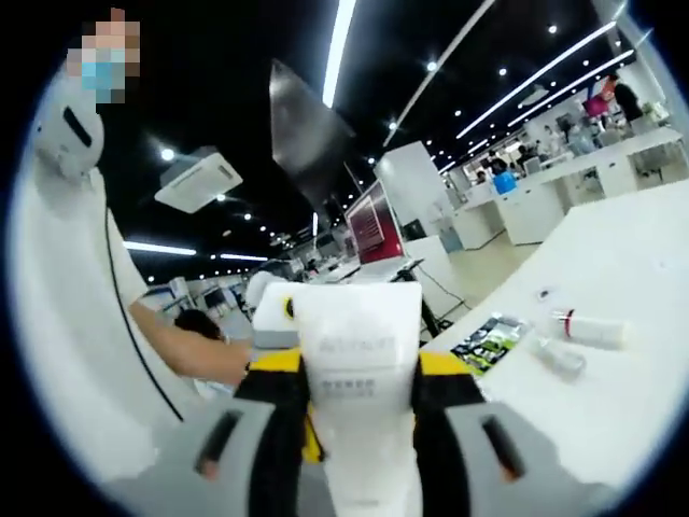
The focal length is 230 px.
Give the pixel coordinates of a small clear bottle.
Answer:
(560, 358)

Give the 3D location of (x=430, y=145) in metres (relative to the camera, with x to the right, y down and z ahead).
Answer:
(1.912, -2.859, 5.337)

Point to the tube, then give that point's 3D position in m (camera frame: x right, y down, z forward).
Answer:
(361, 377), at (0.001, 0.054, 0.088)

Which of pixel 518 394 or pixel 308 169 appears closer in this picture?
pixel 518 394

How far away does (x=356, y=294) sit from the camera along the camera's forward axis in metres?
0.091

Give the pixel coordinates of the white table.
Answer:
[624, 270]

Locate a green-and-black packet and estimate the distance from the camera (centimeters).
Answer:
(490,339), 37.4 centimeters

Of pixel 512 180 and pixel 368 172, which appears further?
pixel 368 172

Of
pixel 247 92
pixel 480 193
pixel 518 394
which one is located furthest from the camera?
pixel 480 193

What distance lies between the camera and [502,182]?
258.3cm

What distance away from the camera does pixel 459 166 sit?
5292 millimetres

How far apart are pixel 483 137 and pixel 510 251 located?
396.9 centimetres

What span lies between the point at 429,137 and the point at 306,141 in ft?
18.055

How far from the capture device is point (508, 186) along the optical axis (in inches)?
99.98

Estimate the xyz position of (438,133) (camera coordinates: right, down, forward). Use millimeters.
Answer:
(2054, -3072, 4938)

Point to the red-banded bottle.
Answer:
(587,329)

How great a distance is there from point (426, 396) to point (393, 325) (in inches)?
1.31

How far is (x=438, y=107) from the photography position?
3747mm

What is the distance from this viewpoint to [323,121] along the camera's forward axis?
0.480m

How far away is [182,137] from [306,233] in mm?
4205

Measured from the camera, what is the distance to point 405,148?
459.3cm

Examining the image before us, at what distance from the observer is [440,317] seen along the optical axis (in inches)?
83.79
